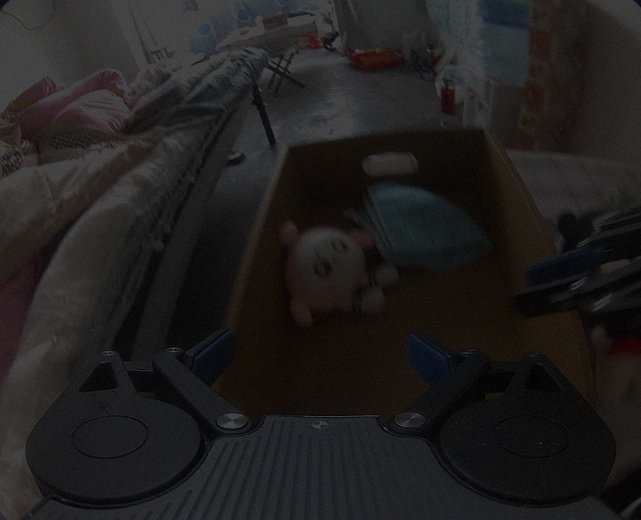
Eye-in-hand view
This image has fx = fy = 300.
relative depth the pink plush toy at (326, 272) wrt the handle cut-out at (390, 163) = -7.3 centimetres
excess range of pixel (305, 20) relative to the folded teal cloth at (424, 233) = 143.8 centimetres
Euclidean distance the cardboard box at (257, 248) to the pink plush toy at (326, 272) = 7.8 centimetres
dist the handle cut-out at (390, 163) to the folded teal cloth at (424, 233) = 10.8 centimetres
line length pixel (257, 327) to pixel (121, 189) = 34.1 centimetres
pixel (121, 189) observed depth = 38.9 centimetres
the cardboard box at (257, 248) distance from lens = 27.1 centimetres
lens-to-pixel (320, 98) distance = 165.3 centimetres
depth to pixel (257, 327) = 25.4 centimetres
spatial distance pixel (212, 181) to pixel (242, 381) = 73.6 centimetres
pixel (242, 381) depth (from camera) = 21.7 centimetres
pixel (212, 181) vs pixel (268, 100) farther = Pixel (268, 100)
